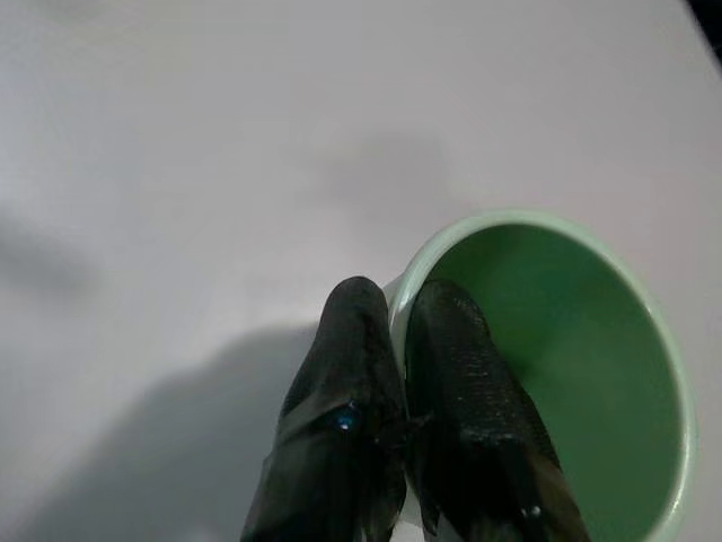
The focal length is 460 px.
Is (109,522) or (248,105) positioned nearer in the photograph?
(109,522)

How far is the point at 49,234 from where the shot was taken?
14.9 cm

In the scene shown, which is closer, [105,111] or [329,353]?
[329,353]

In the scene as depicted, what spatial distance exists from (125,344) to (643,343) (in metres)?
0.149

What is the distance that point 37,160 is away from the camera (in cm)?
15.5

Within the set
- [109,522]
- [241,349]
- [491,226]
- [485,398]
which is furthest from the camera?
[241,349]

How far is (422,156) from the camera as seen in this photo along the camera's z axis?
221mm

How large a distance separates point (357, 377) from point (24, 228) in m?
0.140

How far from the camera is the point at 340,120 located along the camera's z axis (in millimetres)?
210

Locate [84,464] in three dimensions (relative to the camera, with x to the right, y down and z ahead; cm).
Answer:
(-8.0, 5.7, 13.2)

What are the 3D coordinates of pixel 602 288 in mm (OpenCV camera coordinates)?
(61, 5, 115)

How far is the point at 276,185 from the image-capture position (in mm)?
186

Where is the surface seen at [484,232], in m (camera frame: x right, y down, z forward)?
(0.029, -0.008, 0.108)

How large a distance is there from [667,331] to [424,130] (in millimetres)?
149

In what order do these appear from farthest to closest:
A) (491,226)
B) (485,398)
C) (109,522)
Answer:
(109,522) > (491,226) > (485,398)

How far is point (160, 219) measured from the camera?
163mm

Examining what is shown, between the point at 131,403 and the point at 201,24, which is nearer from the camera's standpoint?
the point at 131,403

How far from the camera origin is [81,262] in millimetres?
149

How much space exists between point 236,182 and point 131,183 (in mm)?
37

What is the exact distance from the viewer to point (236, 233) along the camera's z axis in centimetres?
17.3

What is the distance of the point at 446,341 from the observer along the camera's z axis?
7.2cm

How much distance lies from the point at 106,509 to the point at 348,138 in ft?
0.535

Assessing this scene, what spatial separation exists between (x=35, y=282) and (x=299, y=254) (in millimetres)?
86
